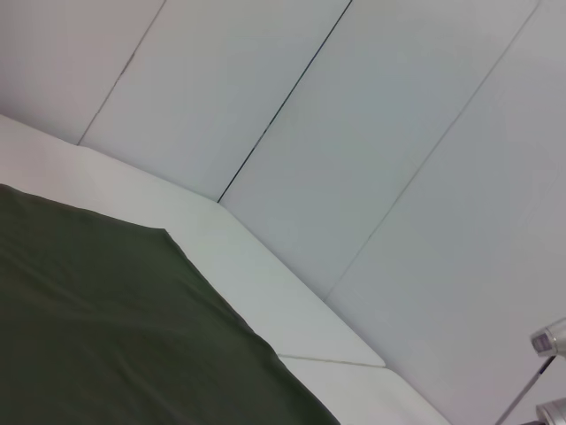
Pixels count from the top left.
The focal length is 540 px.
Checking the spot at (519, 135) against the spot at (69, 272), the farther from the camera turns out to be the spot at (519, 135).
Checking the spot at (363, 48) against the spot at (448, 375), the farther from the camera turns out to be the spot at (363, 48).
The depth at the spot at (350, 141) is 1139 millimeters.
Between the spot at (412, 146) and the spot at (69, 272), the distance is 716 millimeters.
Measured point to point, the spot at (384, 338) and the spot at (363, 48) are 608 millimeters apart.
